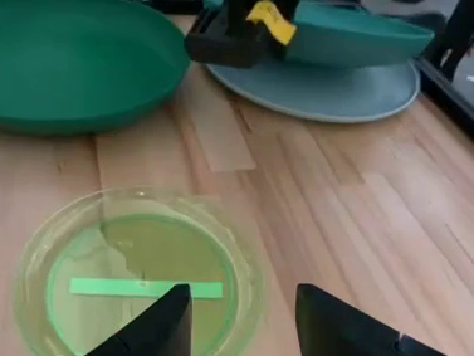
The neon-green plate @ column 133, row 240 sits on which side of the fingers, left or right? left
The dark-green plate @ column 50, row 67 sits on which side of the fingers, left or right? left
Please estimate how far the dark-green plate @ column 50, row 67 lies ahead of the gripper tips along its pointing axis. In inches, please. 13.5 inches
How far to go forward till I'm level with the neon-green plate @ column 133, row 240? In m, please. 0.171 meters
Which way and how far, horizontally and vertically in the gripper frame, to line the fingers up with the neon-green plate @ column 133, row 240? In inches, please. 2.6 inches to the left / 2.1 inches down
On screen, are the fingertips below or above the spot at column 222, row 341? above
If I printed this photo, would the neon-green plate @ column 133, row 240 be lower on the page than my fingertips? no
